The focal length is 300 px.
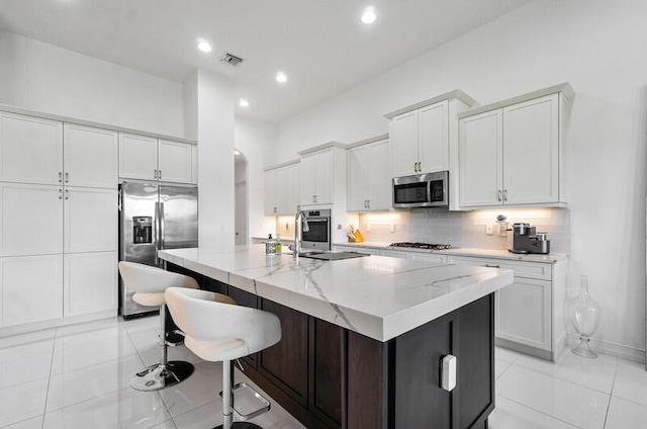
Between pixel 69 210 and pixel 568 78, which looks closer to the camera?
pixel 568 78

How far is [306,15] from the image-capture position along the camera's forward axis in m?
3.36

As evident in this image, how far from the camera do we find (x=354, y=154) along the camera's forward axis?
475 cm

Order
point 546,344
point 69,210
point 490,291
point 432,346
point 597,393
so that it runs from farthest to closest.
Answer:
point 69,210, point 546,344, point 597,393, point 490,291, point 432,346

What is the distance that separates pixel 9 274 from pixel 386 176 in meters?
4.48

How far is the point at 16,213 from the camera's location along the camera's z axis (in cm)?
328

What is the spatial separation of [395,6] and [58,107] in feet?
14.2

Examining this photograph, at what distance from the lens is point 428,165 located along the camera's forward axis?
3.57 metres

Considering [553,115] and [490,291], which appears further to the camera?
[553,115]

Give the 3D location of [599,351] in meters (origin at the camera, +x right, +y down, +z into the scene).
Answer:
(2.47, 1.23, 2.73)

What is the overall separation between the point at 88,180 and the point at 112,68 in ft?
5.89

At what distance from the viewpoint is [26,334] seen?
3.25m

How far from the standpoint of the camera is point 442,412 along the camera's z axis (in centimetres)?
123

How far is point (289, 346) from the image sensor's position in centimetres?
178

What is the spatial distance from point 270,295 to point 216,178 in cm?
384

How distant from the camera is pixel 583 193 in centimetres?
284

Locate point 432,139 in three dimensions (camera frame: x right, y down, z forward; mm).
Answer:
(1258, -872, 3525)

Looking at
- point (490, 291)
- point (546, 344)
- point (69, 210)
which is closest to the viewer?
point (490, 291)

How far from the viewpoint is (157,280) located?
214 cm

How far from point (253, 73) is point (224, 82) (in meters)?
0.48

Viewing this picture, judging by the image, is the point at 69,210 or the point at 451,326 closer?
the point at 451,326

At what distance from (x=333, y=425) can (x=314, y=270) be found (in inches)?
29.2

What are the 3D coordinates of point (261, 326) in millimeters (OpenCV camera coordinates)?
(-281, 504, 1375)
